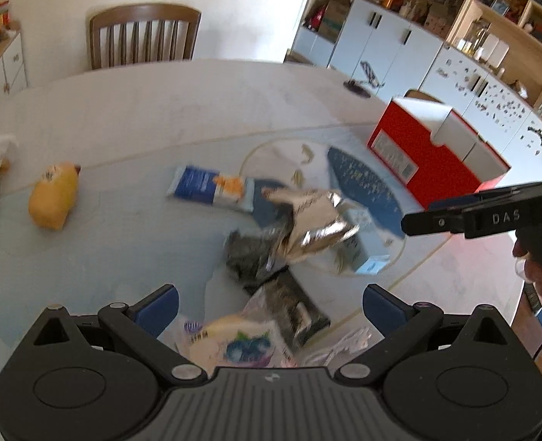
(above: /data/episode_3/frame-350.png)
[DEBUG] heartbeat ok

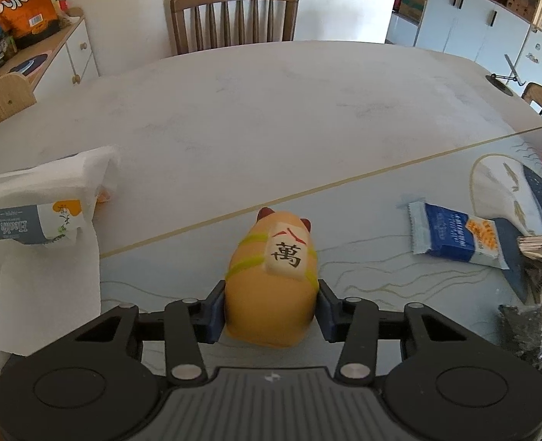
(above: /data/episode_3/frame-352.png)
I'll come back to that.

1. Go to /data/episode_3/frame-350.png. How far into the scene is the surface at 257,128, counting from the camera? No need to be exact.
Around 428 millimetres.
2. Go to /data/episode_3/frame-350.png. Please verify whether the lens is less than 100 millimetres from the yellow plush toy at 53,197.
No.
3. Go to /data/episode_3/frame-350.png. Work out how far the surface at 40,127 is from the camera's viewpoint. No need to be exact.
Around 312 millimetres.
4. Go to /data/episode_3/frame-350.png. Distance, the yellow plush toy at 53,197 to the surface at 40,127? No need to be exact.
Around 209 millimetres.
